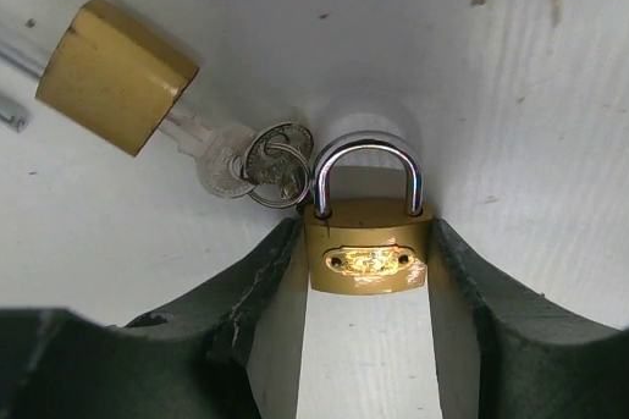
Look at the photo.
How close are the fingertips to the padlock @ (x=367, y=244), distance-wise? 0.6 inches
